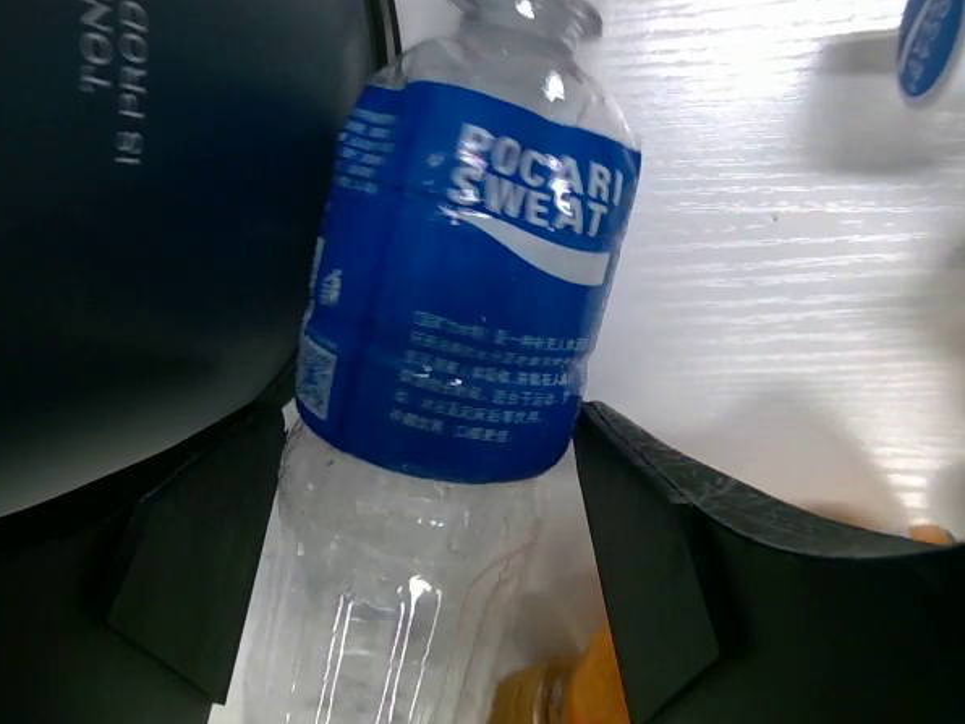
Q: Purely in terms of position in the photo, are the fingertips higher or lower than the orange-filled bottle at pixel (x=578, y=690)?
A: higher
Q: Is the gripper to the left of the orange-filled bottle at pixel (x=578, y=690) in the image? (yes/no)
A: yes
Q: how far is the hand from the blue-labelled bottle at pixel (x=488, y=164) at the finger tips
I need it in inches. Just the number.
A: 2.6
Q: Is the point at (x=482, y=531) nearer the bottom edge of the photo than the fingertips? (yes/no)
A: yes
